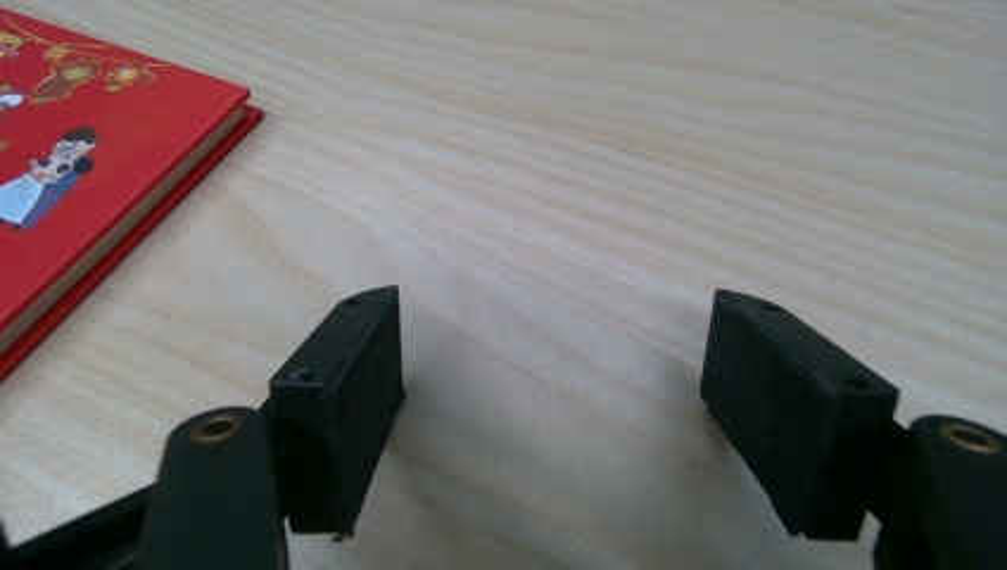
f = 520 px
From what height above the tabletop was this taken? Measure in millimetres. 103 millimetres
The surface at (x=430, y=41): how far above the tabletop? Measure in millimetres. 0 millimetres
